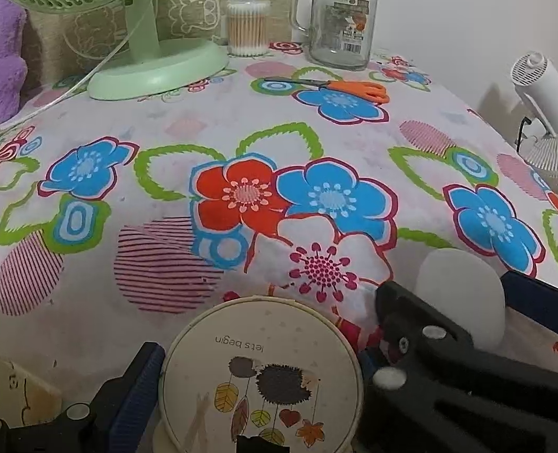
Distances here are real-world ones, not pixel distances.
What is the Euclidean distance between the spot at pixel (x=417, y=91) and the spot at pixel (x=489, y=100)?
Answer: 17 inches
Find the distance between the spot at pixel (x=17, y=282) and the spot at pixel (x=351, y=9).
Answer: 16 inches
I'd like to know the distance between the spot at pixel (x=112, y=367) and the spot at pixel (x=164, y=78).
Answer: 11 inches
